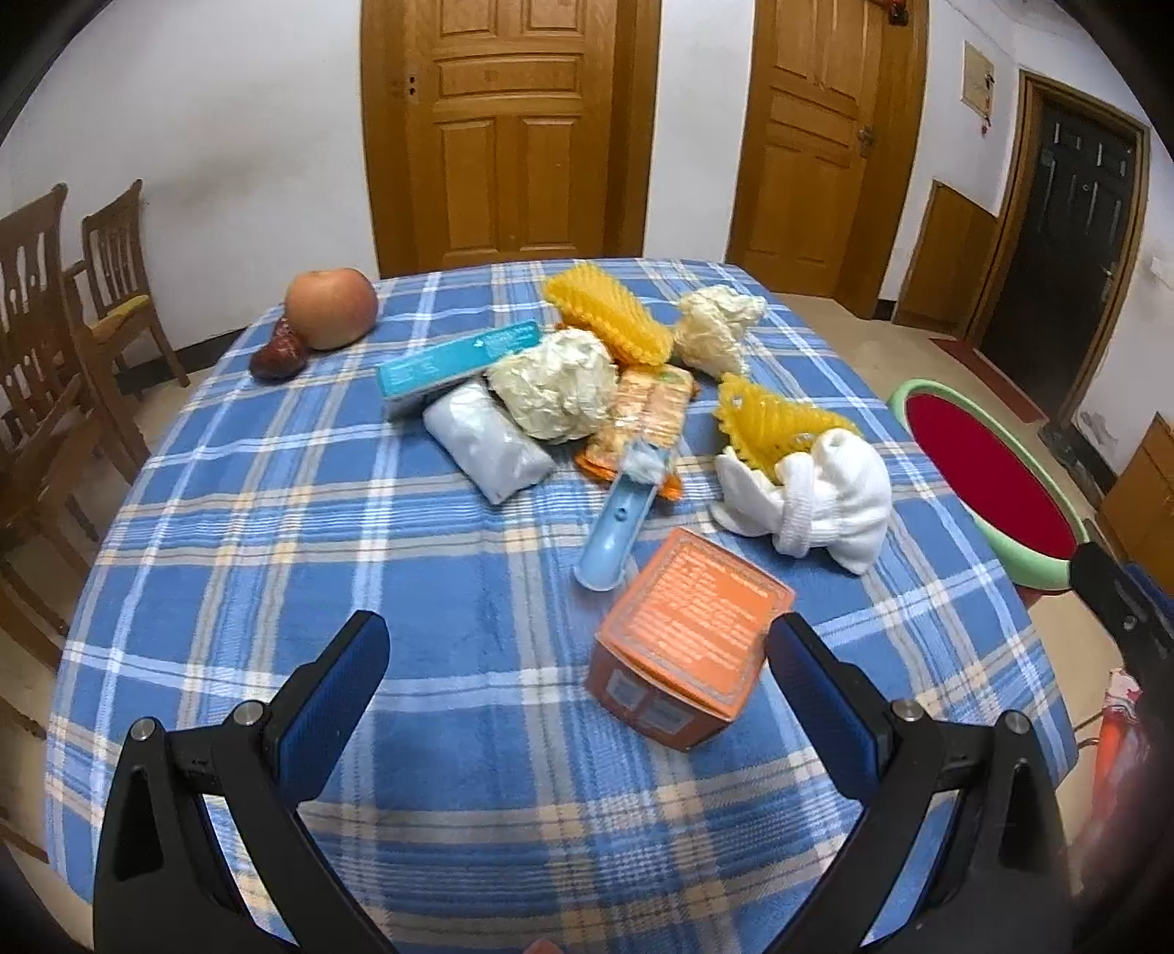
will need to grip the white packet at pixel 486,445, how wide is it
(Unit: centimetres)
roughly 3 centimetres
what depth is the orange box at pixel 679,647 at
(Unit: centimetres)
The orange box at pixel 679,647 sits about 11 centimetres away.
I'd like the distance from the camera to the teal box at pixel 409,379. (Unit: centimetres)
Roughly 20 centimetres from the viewpoint.
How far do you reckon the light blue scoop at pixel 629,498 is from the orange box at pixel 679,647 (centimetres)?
approx 8 centimetres
